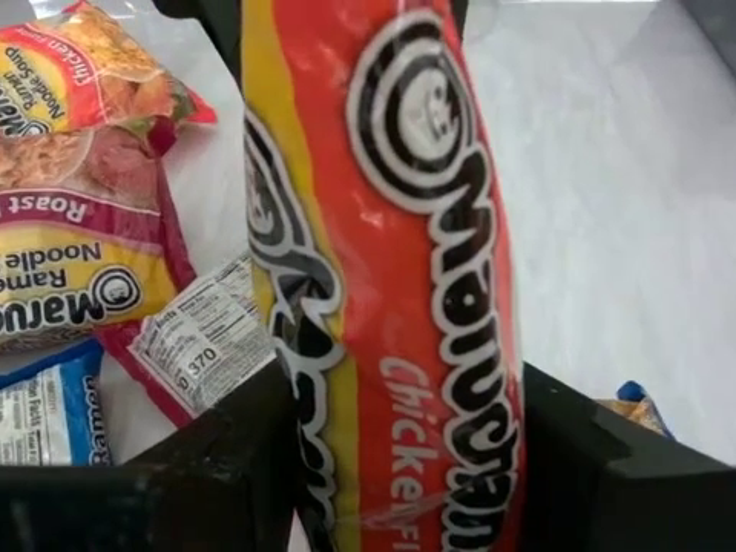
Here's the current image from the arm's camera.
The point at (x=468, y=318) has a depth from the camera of 6.4 cm.
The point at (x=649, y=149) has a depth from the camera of 33.5 cm.
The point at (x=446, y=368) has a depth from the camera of 6.5 cm.
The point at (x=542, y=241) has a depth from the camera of 28.7 cm.
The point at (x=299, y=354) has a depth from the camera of 6.9 cm.
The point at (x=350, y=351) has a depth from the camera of 6.5 cm.
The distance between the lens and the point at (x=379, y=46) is 5.5 cm.
